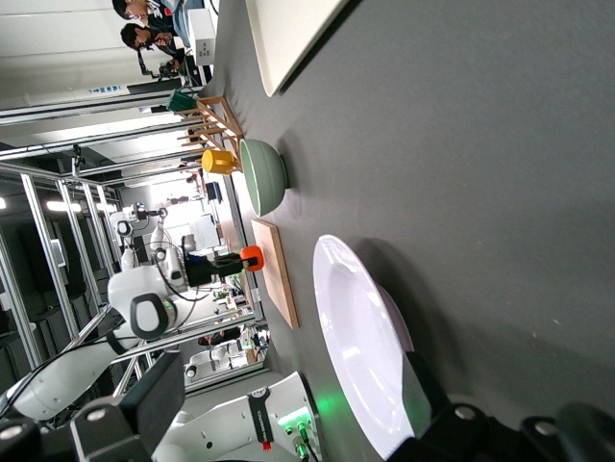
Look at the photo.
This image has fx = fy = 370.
Give the pixel coordinates of a glossy round white plate.

(360,347)

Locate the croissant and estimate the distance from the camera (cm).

I don't see a croissant.

